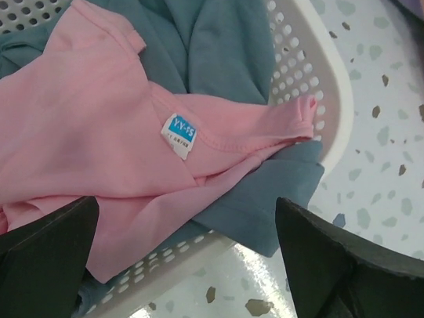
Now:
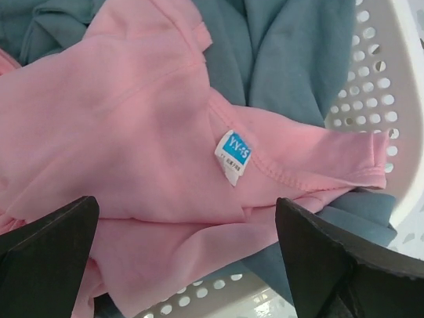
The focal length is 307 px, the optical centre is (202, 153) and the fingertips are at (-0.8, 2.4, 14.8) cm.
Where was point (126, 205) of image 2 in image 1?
[86, 184]
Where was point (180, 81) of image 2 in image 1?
[120, 76]
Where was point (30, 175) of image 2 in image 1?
[0, 164]
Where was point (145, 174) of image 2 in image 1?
[100, 156]
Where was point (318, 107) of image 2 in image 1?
[259, 91]
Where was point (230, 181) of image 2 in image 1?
[179, 155]
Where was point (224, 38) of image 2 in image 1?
[157, 41]
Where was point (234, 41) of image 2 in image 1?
[167, 43]
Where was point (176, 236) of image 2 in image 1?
[137, 208]
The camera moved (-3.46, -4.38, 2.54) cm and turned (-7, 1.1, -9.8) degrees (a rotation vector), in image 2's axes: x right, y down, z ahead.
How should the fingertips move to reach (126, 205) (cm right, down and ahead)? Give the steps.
In image 1: (86, 184)
Lens distortion: small
Corrected for the turn = (86, 184) rotated by (7, -1.1, 9.8) degrees = (79, 126)
Shift in y = 126 − 205 = -79 px
Pixels from centre = 126 − 153 = -27 px
Depth = (focal length × move down − pixels from centre × move ahead) / shift = (307 × (-4.38) − (-27) × 2.54) / (-79) = (-1344.66 − (-68.58)) / (-79) = -1276.08 / (-79) = 16.2 cm
Right of the camera = (x − centre x) × depth / focal length = (126 − 202) × 16.2 / 307 = -4.0 cm
Down from the camera = (y − centre y) × depth / focal length = (205 − 153) × 16.2 / 307 = 2.7 cm
Offset = (right, down, depth) − fingertips = (-4.0, 2.7, 16.2) − (-0.8, 2.4, 14.8) = (-3.2, 0.3, 1.4) cm
Between the fingers? maybe
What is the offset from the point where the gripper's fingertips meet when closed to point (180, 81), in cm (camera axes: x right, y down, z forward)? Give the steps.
In image 1: (120, 76)
Lens distortion: small
Corrected for the turn = (120, 76) rotated by (7, -1.1, 9.8) degrees = (128, 20)
Shift in y = 20 − 81 = -61 px
Pixels from centre = 20 − 153 = -133 px
Depth = (focal length × move down − pixels from centre × move ahead) / shift = (307 × (-4.38) − (-133) × 2.54) / (-61) = (-1344.66 − (-337.82)) / (-61) = -1006.84 / (-61) = 16.5 cm
Right of the camera = (x − centre x) × depth / focal length = (180 − 202) × 16.5 / 307 = -1.2 cm
Down from the camera = (y − centre y) × depth / focal length = (81 − 153) × 16.5 / 307 = -3.9 cm
Offset = (right, down, depth) − fingertips = (-1.2, -3.9, 16.5) − (-0.8, 2.4, 14.8) = (-0.4, -6.3, 1.7) cm
Between the fingers? no
